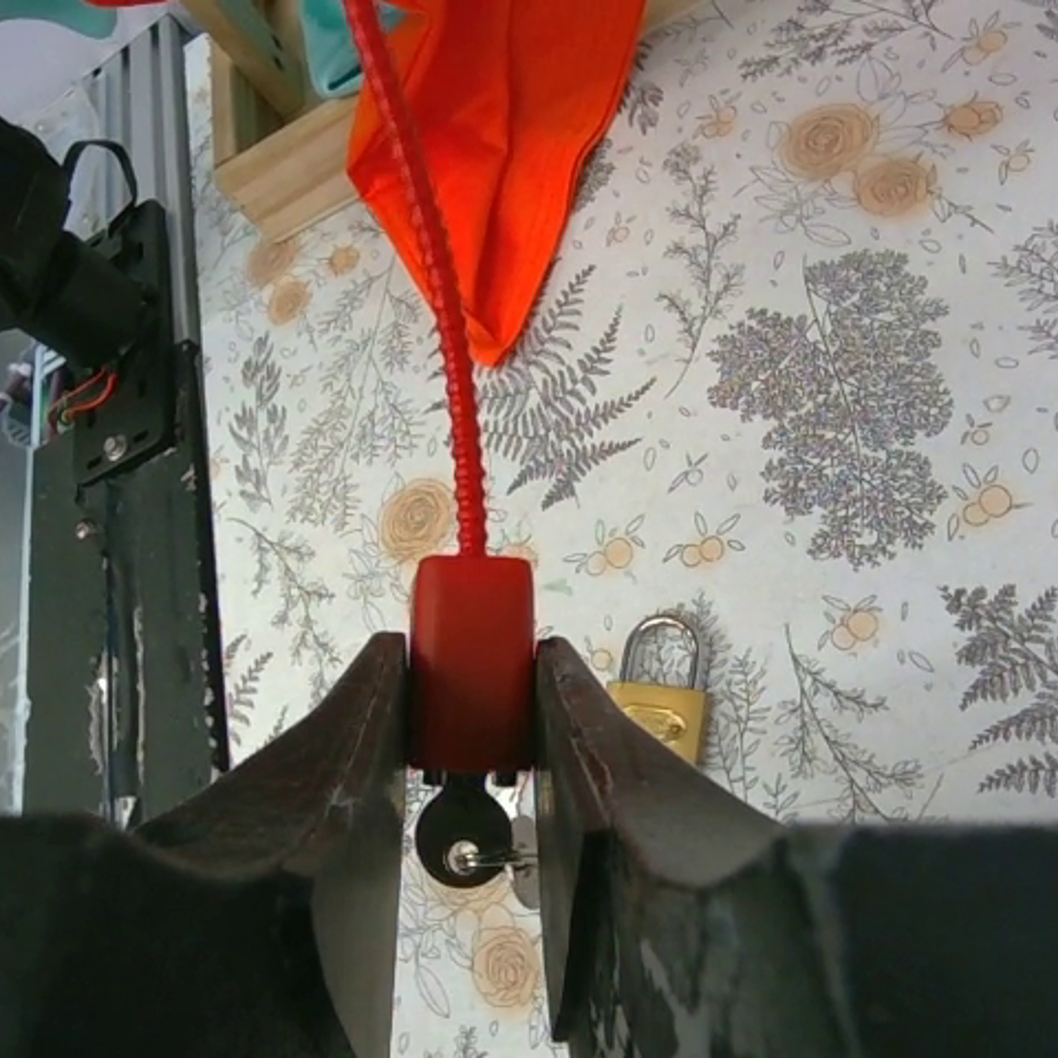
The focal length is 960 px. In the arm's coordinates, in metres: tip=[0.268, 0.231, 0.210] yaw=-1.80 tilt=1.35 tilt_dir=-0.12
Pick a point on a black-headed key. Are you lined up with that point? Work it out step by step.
Black-headed key: pixel (457, 832)
Spot straight below the gripper: (473, 656)
Error right in the image ≈ -0.001 m
Error up in the image ≈ -0.028 m
Image right, in the arm's axes = (cos(yaw), sin(yaw)) = (cos(-1.80), sin(-1.80)) = (-0.227, -0.974)
Image up, in the arm's axes = (-sin(yaw), cos(yaw)) = (0.974, -0.227)
Move = error right × image right + error up × image up = -0.001 × (-0.227, -0.974) + (-0.028) × (0.974, -0.227) = (-0.027, 0.007) m
Target = tip + move = (0.268, 0.231) + (-0.027, 0.007) = (0.241, 0.238) m
Length of the move = √((-0.027)² + 0.007²) = 0.028 m
Lined up (within 0.02 m)? 0.028 ≥ 0.02, so no
